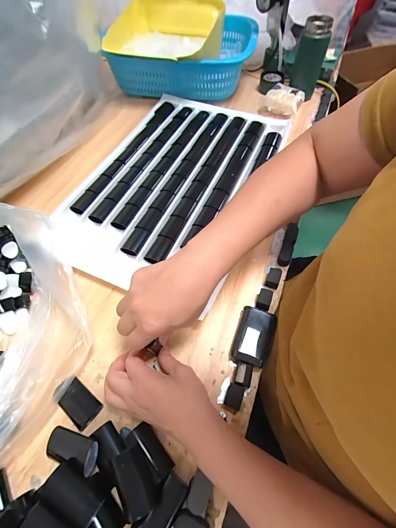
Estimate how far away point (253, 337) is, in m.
0.34
